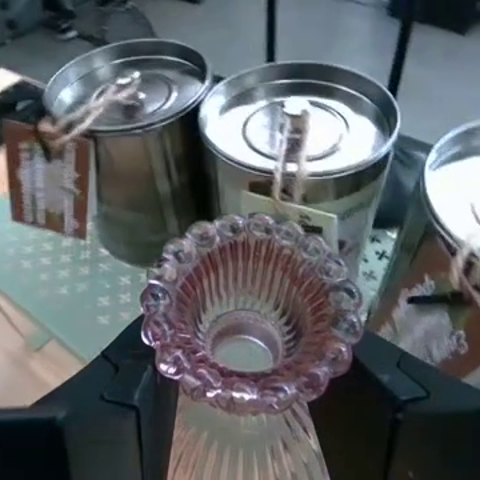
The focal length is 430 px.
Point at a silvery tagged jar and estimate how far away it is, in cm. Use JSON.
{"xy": [252, 102], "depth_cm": 17.9}
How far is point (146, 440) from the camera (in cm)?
6.4
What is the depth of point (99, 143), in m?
0.175
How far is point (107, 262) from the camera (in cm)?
24.3
